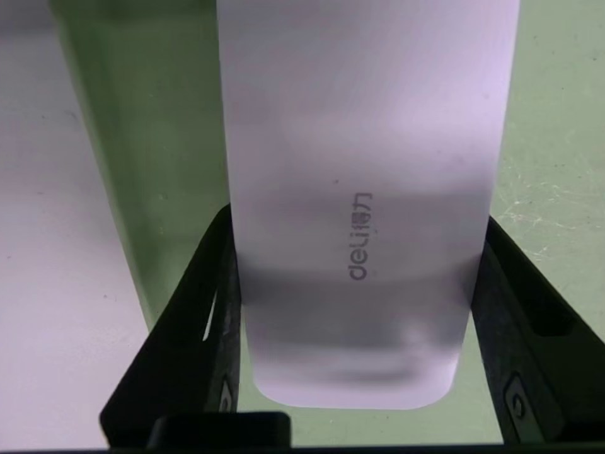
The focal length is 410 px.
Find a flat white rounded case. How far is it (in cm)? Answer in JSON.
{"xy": [357, 127], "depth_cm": 9.1}
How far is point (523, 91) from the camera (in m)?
0.11
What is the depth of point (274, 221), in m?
0.10
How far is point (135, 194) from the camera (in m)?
0.13
